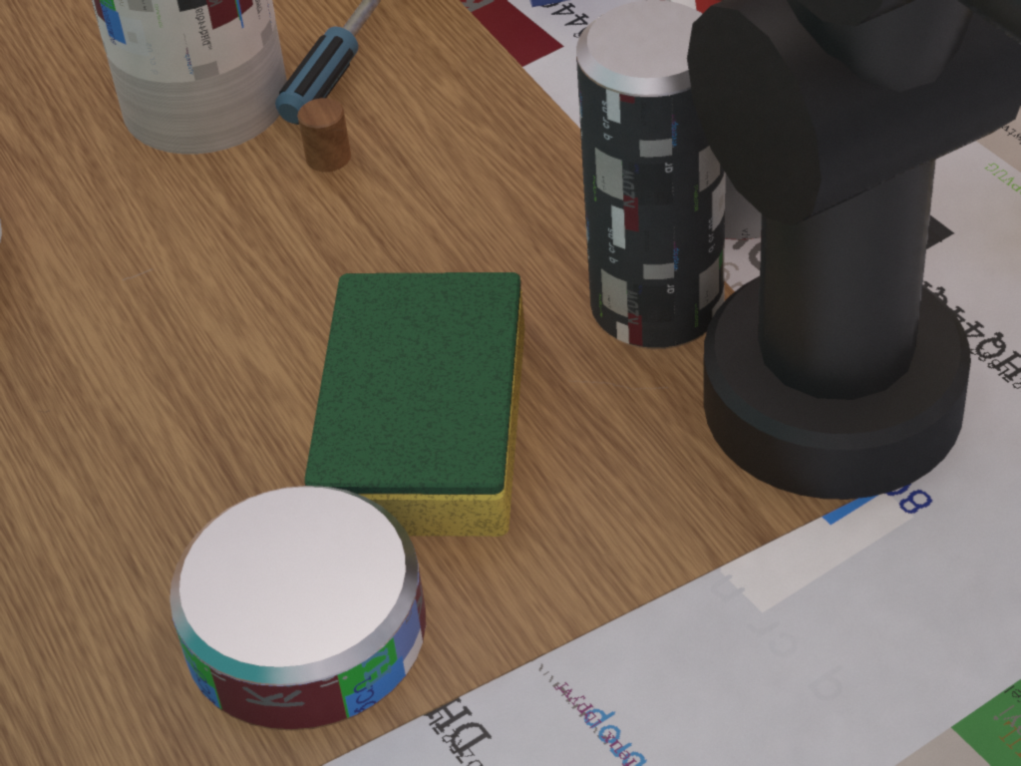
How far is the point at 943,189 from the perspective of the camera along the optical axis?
0.859 m

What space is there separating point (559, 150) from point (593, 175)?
14.4 centimetres

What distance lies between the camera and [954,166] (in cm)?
86.8

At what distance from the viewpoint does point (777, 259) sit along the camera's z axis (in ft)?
2.304

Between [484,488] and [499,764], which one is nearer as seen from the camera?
[499,764]

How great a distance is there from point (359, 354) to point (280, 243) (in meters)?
0.110

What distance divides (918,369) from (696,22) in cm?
16.4

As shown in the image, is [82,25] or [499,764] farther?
[82,25]

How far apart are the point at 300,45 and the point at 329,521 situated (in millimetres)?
322

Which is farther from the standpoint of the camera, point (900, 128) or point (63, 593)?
point (63, 593)

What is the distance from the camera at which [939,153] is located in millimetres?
654

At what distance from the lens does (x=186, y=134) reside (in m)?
0.899

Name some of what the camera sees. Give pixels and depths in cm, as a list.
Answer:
- screwdriver [323, 64]: 91.7 cm

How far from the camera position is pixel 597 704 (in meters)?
0.693

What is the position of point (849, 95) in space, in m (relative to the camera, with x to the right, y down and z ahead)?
(0.102, -0.087, 0.620)

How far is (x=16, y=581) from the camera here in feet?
2.447

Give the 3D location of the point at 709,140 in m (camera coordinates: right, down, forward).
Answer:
(0.066, -0.081, 0.682)

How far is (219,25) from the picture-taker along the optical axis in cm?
86.3
